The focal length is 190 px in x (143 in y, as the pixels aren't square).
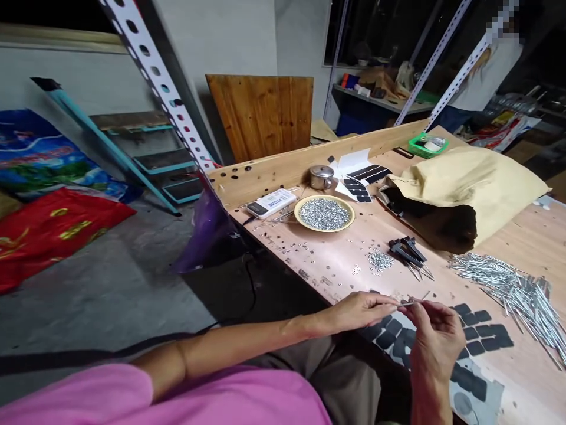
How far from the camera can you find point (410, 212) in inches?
22.52

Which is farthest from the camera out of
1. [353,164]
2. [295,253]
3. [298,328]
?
[353,164]

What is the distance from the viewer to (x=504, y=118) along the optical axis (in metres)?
1.787

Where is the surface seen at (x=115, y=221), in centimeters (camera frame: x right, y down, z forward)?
(-95.9, 7.2, 146.8)

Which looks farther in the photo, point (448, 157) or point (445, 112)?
point (445, 112)

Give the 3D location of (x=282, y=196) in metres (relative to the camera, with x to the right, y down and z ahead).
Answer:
(0.002, -0.067, 0.616)

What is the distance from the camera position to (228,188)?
0.543 metres

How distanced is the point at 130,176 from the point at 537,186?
2.348m

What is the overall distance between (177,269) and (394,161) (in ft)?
3.761

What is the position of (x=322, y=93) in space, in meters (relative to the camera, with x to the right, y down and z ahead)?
(0.379, -1.503, 1.798)

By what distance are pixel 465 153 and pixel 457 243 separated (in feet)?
1.737

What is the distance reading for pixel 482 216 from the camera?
374 mm

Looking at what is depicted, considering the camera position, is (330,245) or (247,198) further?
(247,198)

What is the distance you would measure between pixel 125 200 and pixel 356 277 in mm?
1699

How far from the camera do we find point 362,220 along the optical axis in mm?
573

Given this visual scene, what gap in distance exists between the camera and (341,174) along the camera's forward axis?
2.428 feet

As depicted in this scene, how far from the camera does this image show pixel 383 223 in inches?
22.05

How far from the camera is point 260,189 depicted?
0.623 metres

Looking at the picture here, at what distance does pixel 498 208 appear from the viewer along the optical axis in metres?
0.408

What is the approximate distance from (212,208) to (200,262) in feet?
1.399

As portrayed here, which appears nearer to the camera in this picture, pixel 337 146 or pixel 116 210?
pixel 337 146

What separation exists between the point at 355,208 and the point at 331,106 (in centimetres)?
191.7

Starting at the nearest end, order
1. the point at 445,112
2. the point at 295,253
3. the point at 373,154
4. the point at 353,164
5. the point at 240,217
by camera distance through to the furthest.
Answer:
the point at 295,253 → the point at 240,217 → the point at 353,164 → the point at 373,154 → the point at 445,112
